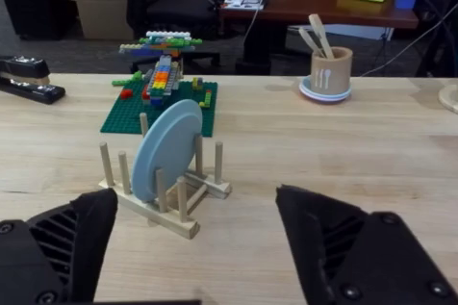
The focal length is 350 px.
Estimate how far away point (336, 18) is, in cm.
124.0
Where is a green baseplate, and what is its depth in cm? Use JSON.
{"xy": [120, 123], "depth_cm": 51.9}
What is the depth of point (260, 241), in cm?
35.2
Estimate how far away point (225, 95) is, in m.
0.583
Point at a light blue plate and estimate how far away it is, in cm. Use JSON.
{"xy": [165, 152], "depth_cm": 33.4}
